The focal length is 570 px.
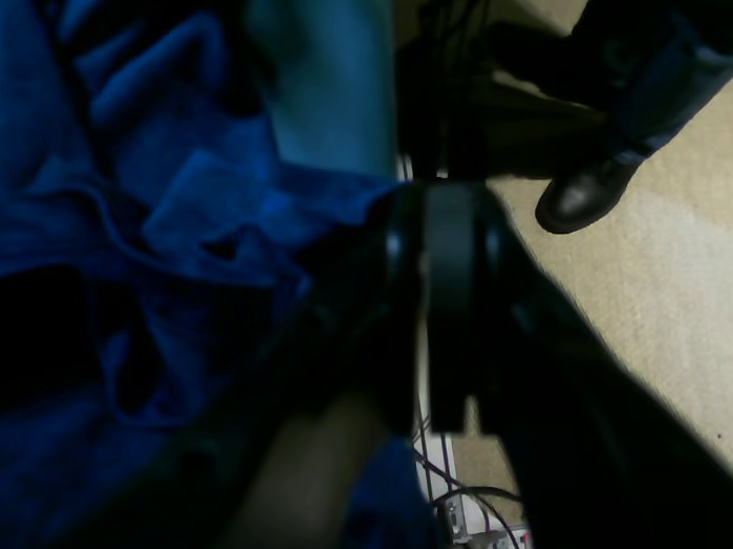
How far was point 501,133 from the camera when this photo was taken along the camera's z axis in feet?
3.425

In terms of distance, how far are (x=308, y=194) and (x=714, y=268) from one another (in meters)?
1.072

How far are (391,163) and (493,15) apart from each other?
3.401 feet

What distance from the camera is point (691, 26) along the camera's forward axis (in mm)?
682

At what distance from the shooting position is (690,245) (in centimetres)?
104.2

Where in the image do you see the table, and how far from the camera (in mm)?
(323,27), 251 mm

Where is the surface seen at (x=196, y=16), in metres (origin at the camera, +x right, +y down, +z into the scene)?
(-0.065, -0.101, 0.236)

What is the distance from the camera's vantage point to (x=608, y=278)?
3.377ft

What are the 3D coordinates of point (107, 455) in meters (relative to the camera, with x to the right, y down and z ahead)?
(-0.078, 0.055, 0.185)

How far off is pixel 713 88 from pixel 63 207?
862 mm

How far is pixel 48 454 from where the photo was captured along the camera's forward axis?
0.186 meters

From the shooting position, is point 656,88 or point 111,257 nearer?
point 111,257

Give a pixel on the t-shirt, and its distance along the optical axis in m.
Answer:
(27, 214), 0.184 m

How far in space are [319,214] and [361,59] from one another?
0.287 feet

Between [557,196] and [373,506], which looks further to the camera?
[557,196]

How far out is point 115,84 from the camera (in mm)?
224

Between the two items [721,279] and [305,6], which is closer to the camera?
[305,6]

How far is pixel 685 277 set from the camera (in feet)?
3.359

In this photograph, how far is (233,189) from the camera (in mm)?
214
